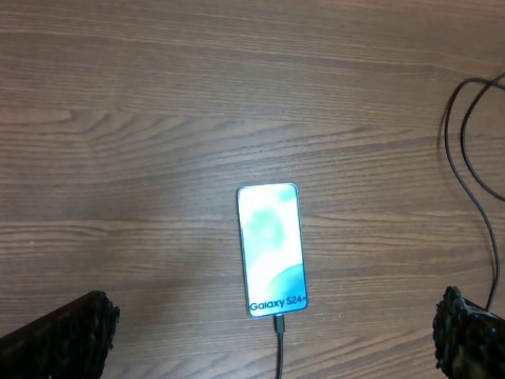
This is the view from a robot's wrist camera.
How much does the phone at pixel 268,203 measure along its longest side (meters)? It comes to about 0.157 meters.
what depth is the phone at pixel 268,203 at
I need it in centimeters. I'd estimate 42.4 centimeters.
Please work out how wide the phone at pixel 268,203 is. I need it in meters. 0.073 meters wide.
